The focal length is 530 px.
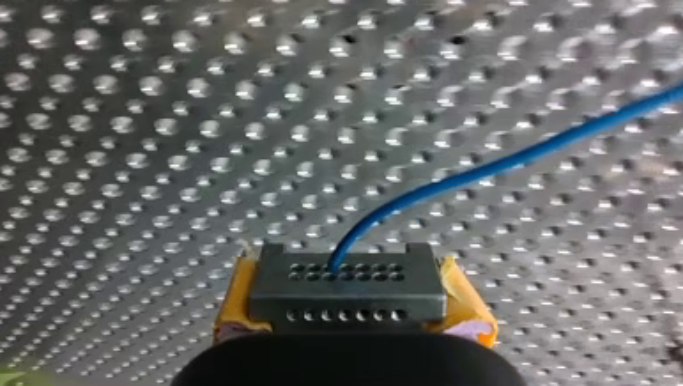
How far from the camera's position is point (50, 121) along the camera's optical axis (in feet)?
0.789

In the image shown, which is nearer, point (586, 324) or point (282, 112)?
point (282, 112)

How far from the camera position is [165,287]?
31.7cm

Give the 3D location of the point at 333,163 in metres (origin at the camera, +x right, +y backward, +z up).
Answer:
(-0.004, -0.237, 0.013)

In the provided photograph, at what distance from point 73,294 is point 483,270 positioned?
250mm

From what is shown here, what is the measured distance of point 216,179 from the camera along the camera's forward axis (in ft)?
0.827

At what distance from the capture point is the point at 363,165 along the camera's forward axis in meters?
0.235

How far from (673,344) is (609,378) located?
4.6cm

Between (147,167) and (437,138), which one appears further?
(147,167)

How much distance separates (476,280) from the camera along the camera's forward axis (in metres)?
0.278

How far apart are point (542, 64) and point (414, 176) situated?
0.070m

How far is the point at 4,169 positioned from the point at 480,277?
0.246 metres

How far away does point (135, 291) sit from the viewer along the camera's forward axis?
12.73 inches

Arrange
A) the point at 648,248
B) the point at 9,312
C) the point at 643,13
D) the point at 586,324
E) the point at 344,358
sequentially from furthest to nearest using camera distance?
the point at 9,312, the point at 586,324, the point at 648,248, the point at 643,13, the point at 344,358

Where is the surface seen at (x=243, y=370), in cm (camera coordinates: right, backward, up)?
(-1.4, -7.6, -2.5)

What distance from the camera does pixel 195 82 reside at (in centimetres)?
21.6

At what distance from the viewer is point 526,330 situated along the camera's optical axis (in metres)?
0.301
